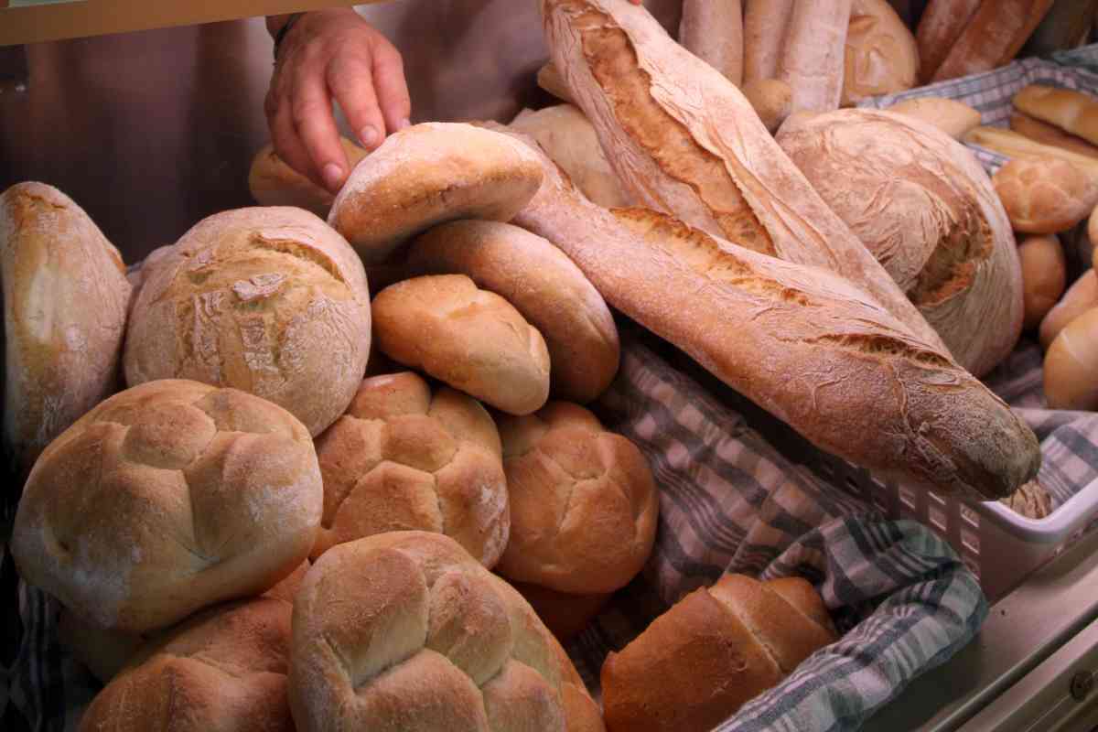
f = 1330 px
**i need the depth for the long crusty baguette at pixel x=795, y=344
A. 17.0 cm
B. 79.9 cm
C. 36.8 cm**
B.

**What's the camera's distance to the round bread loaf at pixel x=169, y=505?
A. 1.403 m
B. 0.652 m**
B.

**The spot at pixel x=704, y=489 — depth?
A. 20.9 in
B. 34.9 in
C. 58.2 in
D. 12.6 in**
B.

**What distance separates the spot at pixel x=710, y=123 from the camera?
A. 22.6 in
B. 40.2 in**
B.

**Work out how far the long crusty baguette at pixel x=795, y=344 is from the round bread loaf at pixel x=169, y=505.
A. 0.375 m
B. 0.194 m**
A.

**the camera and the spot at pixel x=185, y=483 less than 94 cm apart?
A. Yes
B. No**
A.

